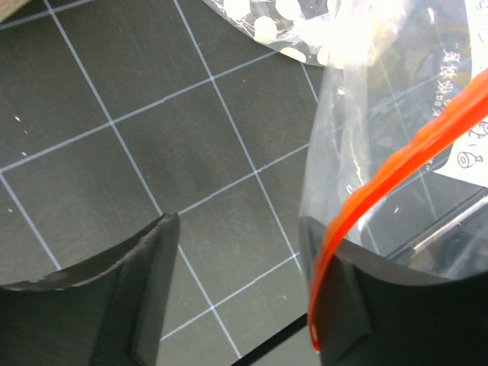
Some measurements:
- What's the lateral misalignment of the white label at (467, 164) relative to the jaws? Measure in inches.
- It's 12.5 in right.
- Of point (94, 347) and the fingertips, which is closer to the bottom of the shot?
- Point (94, 347) is closer to the bottom edge than the fingertips.
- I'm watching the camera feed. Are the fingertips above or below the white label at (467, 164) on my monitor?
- In the image, the fingertips are below the white label at (467, 164).
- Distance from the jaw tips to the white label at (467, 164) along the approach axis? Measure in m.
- Close to 0.204 m.
